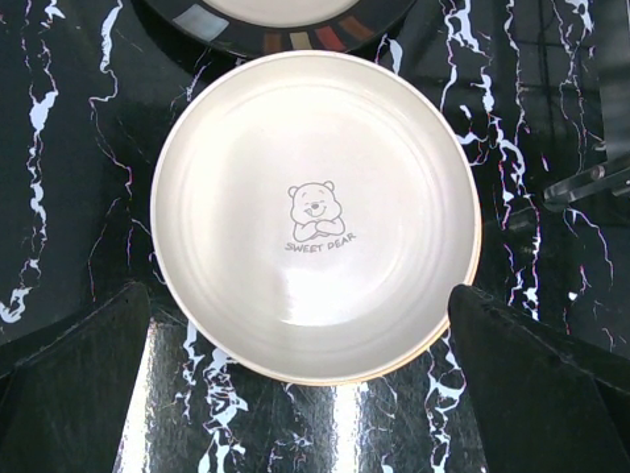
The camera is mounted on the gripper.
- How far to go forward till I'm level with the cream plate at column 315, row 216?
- Close to 13.7 cm.
